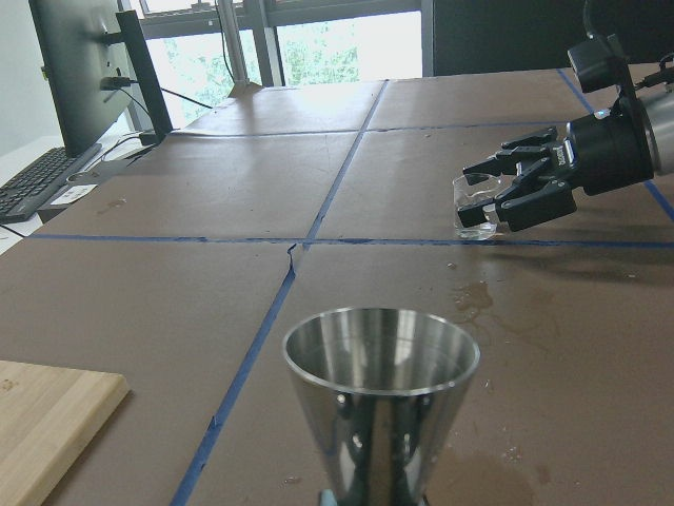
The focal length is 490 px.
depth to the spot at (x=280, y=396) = 37.1cm.
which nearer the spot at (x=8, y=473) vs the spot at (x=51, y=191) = The spot at (x=8, y=473).
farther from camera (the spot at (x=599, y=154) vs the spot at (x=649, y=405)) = The spot at (x=599, y=154).
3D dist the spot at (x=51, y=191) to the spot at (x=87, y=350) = 75.5cm.
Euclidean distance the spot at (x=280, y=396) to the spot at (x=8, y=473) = 18.2cm.
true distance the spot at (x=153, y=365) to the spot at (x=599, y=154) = 43.1cm.
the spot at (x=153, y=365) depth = 41.7cm.
